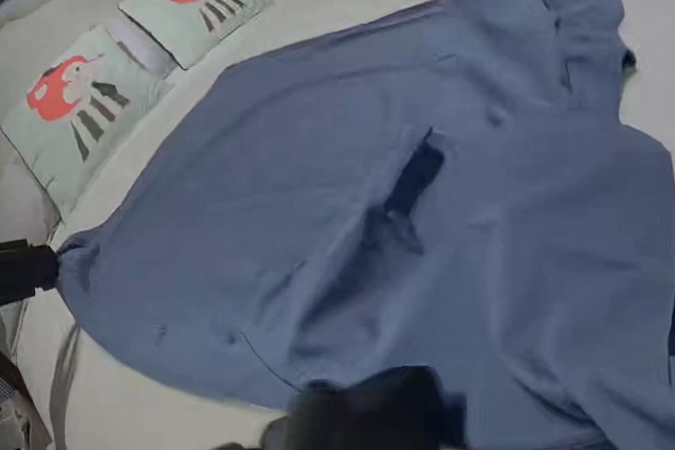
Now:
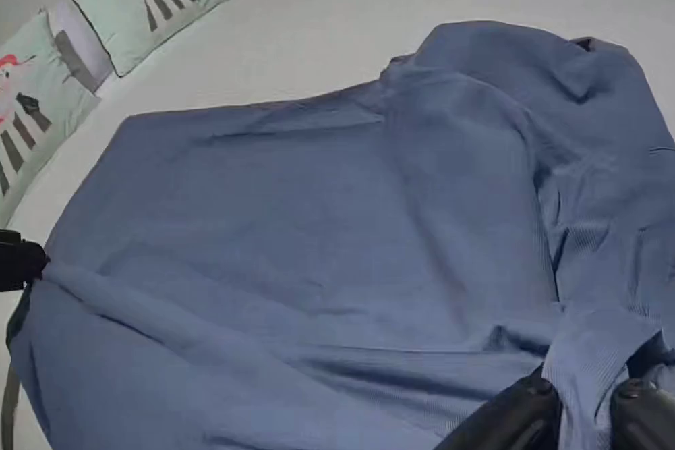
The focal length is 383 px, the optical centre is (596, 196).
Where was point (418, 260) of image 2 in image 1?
[490, 36]
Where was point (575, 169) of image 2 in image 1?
[564, 1]
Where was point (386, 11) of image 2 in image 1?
out of view
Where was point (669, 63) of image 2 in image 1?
out of view
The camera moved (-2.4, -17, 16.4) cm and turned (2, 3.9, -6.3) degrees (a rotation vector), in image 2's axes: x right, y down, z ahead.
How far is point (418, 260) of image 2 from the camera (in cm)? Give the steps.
Match in image 1: (490, 36)
Lens distortion: too large to triangulate
Depth by eye ≈ 15.1 cm
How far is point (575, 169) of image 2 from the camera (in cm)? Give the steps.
Match in image 1: (564, 1)
Lens distortion: too large to triangulate
Depth by eye ≈ 18.6 cm
